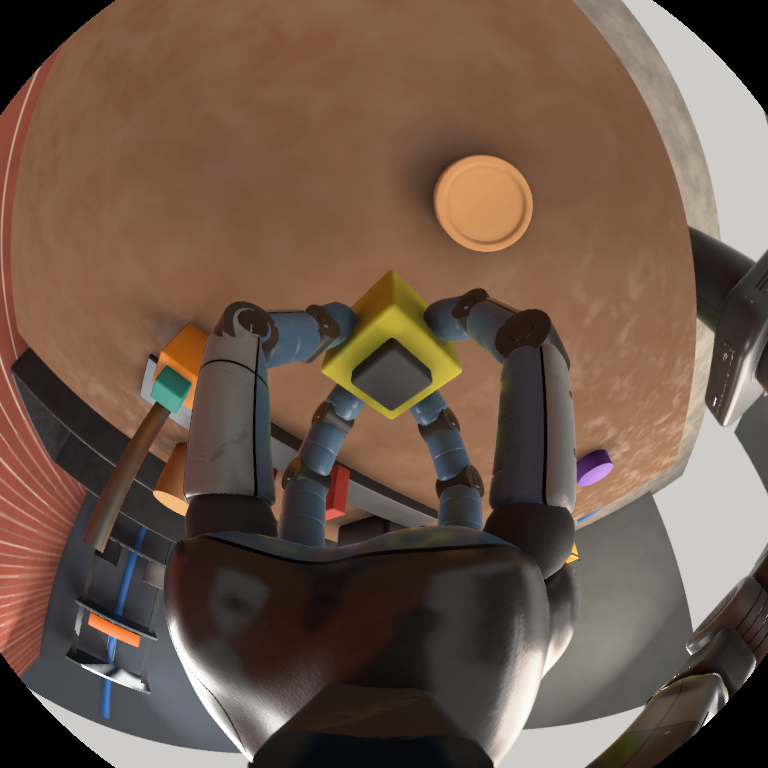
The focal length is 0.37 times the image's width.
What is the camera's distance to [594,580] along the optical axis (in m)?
2.439

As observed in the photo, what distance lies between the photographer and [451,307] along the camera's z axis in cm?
10.4

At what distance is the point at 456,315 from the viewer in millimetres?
99

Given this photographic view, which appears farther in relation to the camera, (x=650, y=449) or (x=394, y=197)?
(x=650, y=449)

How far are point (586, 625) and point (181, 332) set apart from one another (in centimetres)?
476.6

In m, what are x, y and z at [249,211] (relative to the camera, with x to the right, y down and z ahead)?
(-0.098, -0.125, 0.162)

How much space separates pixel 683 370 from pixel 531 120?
0.393 m

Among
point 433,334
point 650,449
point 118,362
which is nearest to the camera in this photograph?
point 433,334

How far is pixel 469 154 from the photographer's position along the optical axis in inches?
5.38

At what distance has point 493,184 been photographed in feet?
0.433

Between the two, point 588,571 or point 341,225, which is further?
point 588,571

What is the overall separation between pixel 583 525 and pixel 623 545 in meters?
0.734

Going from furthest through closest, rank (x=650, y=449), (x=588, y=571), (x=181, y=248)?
(x=588, y=571), (x=650, y=449), (x=181, y=248)

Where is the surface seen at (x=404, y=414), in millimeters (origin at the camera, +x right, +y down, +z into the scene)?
(22, 32, 296)

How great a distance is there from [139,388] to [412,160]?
40.4cm

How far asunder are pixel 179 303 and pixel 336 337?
0.213 m

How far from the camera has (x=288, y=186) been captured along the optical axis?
0.501 feet

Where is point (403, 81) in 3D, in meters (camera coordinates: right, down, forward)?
(0.012, -0.190, 0.104)

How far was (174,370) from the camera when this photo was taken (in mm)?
196

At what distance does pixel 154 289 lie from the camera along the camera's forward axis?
195mm

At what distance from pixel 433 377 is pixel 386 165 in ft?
0.468

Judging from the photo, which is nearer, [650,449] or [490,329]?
[490,329]

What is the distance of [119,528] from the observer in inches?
68.03
